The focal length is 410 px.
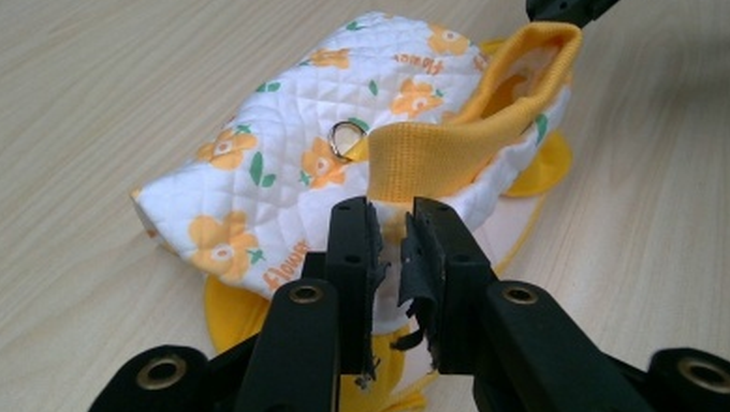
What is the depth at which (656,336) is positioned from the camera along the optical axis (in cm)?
17.4

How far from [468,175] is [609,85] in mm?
197

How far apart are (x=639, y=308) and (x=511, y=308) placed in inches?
5.98

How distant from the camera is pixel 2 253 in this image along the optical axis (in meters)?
0.18

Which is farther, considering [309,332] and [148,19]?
[148,19]

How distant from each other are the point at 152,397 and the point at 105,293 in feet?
0.49

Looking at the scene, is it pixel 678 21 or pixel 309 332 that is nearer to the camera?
pixel 309 332

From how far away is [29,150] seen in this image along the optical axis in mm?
216

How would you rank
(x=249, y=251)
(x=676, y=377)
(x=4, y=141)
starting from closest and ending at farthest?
(x=676, y=377) → (x=249, y=251) → (x=4, y=141)

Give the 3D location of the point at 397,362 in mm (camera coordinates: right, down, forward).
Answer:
(12, 59, 153)

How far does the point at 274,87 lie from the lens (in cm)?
19.7

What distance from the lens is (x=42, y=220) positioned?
7.58 inches

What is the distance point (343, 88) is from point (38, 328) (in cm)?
17.5

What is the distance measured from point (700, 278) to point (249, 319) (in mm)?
206

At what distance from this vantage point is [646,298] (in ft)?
0.60

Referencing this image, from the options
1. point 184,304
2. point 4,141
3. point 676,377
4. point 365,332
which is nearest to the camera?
point 676,377

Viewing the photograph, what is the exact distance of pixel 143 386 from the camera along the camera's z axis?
0.05 m

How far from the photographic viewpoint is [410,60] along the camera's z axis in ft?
0.75

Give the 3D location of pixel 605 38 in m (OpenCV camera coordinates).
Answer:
(0.175, -0.122, 0.300)

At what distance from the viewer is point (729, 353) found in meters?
0.17

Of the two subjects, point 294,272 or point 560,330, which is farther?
point 294,272

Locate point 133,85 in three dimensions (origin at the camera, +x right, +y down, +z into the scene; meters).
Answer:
(-0.144, -0.075, 0.250)

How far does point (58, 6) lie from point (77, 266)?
23.0 centimetres
